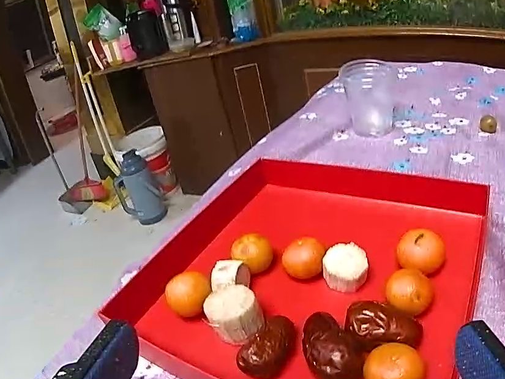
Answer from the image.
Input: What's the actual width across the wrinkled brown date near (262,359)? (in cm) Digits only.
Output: 2.5
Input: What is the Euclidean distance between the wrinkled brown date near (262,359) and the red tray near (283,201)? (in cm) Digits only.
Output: 19.5
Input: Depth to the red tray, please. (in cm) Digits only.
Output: 37.6
